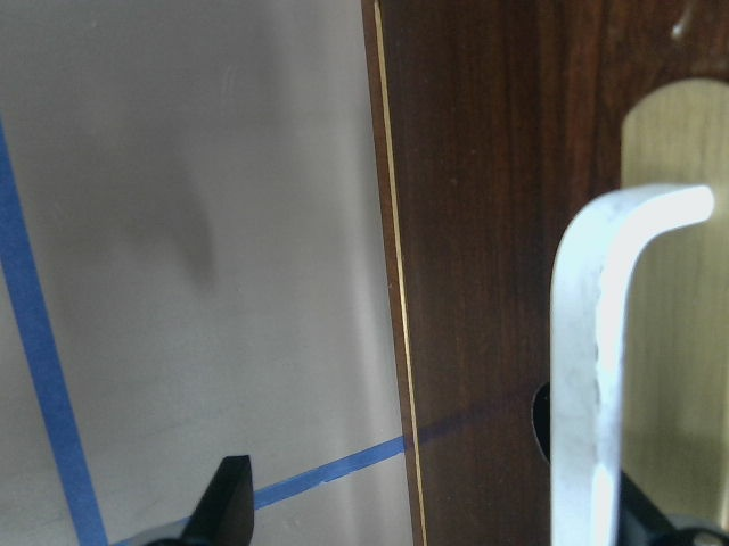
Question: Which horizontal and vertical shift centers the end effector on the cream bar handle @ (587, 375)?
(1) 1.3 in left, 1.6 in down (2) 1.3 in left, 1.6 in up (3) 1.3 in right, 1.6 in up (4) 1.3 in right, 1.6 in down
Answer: 3

